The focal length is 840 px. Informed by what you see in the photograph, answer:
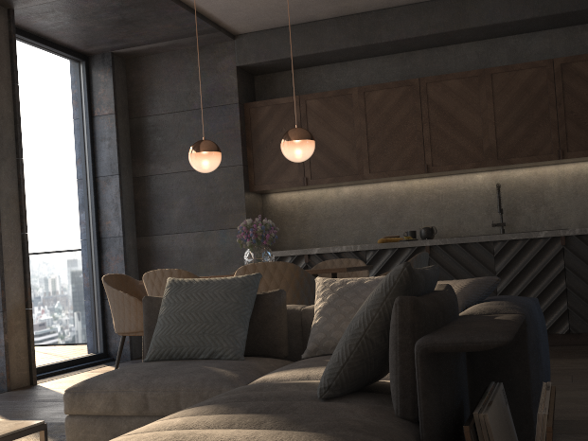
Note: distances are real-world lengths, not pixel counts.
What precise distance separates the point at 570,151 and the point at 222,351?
4.47 m

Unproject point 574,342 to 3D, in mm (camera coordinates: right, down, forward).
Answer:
(2293, 1002, 6992)

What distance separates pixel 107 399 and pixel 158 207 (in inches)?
192

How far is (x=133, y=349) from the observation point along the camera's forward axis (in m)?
8.06

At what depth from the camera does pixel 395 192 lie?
8.05 m

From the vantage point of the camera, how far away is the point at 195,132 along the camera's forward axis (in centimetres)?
817

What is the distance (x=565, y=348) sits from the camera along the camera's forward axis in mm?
6797

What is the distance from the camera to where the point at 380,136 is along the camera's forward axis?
25.5 ft

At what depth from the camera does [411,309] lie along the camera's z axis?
237 cm

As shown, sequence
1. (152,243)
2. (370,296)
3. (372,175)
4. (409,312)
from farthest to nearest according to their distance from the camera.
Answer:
(152,243) → (372,175) → (370,296) → (409,312)

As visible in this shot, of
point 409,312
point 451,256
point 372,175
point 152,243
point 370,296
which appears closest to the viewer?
point 409,312

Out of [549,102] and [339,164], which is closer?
[549,102]

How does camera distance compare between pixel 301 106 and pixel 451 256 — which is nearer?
pixel 451 256

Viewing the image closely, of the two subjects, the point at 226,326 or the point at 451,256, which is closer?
the point at 226,326

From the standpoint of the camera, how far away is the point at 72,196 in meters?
7.76

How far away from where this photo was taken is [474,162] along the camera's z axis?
24.6 feet

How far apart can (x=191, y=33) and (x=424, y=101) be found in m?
2.21

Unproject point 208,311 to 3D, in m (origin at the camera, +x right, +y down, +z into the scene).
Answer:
(-0.41, 0.44, 3.99)

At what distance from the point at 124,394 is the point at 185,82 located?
17.0 ft

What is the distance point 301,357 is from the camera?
4.14m

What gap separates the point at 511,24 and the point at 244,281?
4.39m

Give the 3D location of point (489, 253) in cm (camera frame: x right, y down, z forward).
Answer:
(164, 28, 719)

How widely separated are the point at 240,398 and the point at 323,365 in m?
0.82
